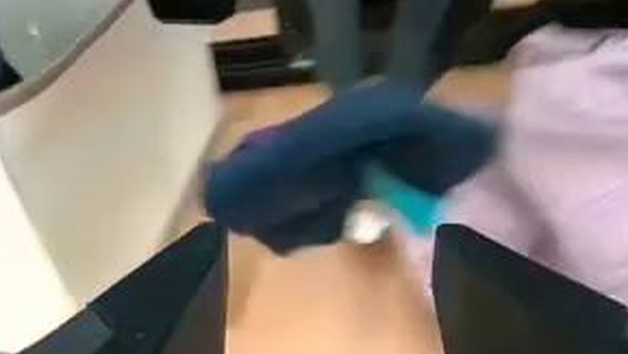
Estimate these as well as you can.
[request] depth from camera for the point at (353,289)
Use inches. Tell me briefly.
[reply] Relative to the camera, the point at (353,289) sits at a depth of 18.7 inches.
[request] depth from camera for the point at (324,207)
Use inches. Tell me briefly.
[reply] Relative to the camera, the point at (324,207) sits at a depth of 7.4 inches.
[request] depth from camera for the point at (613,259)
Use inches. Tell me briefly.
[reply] Relative to the camera, the point at (613,259) sits at a depth of 15.3 inches.
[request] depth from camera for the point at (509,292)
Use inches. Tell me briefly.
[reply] Relative to the camera, the point at (509,292) sits at a depth of 3.2 inches.
